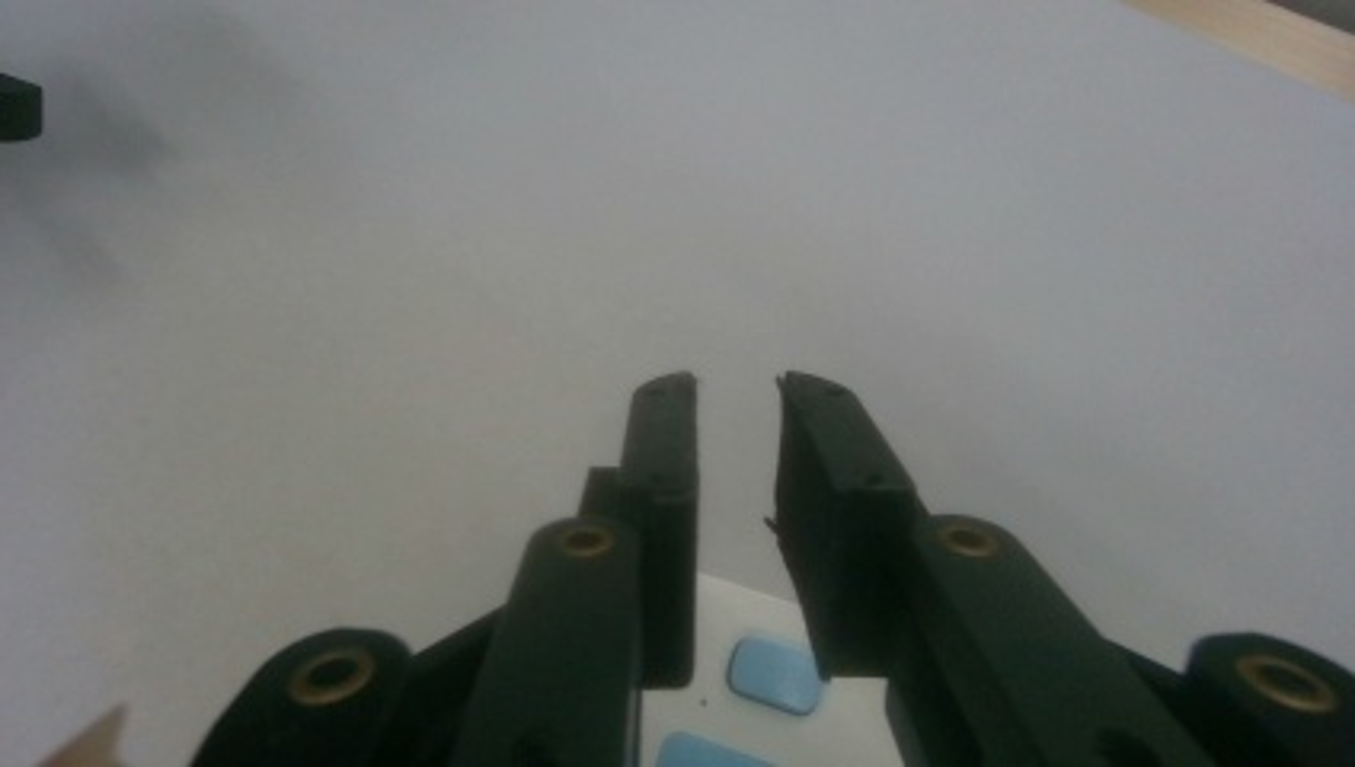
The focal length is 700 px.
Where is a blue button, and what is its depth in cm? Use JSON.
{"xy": [774, 672], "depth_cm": 13.6}
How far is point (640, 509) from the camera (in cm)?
7.5
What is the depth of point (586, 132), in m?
0.269
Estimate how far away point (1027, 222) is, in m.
0.245
